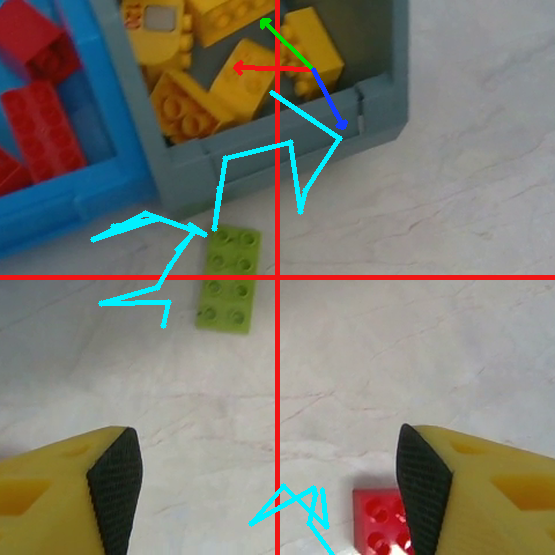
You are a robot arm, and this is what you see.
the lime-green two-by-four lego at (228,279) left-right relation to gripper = left
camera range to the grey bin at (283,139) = 24.6 centimetres
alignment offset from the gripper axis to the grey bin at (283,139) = 1.0 centimetres to the right, then 3.2 centimetres up
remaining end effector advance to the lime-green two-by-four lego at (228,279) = 17.4 centimetres
